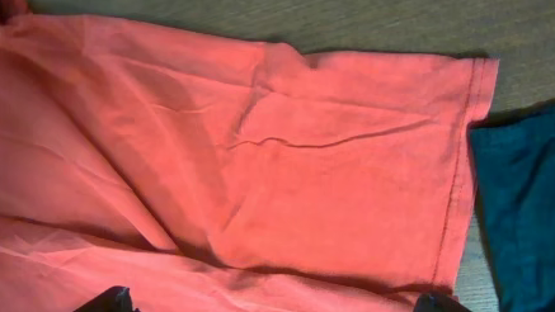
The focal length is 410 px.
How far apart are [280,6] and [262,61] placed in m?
0.043

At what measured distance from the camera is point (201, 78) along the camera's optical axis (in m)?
0.325

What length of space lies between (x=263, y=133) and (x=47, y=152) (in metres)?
0.200

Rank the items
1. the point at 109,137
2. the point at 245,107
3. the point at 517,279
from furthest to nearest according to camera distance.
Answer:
1. the point at 109,137
2. the point at 245,107
3. the point at 517,279

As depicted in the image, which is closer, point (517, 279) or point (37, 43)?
point (517, 279)

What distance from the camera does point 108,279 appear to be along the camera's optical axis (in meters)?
0.347

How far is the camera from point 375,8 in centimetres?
29.3

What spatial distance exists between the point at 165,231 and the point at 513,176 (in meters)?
0.256

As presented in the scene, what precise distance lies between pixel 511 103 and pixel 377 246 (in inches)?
5.14

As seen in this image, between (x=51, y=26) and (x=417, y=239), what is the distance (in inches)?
13.83

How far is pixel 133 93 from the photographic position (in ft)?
1.115

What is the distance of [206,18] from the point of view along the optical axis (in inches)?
12.78

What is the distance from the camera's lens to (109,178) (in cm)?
34.4

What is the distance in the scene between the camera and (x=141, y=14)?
1.112ft

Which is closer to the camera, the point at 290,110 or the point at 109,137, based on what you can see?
the point at 290,110

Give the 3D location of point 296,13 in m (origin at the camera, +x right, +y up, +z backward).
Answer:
(0.014, 0.106, -0.307)

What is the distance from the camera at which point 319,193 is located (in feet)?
0.992

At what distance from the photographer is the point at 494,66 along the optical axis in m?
0.273

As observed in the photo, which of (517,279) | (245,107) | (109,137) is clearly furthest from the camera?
(109,137)

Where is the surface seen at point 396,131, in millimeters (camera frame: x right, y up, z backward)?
(83, 17, -289)

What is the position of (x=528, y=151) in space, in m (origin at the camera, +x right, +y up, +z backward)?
(0.160, 0.003, -0.262)

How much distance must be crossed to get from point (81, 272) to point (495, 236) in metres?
0.326
